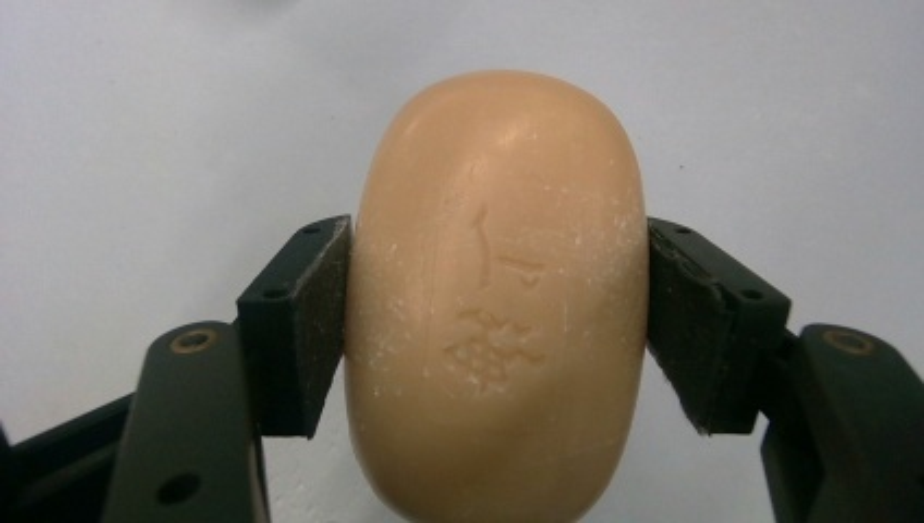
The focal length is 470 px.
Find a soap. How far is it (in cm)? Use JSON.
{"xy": [497, 282], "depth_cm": 8.1}
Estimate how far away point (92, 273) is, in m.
0.19
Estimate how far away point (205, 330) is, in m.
0.07
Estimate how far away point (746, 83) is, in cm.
19.6
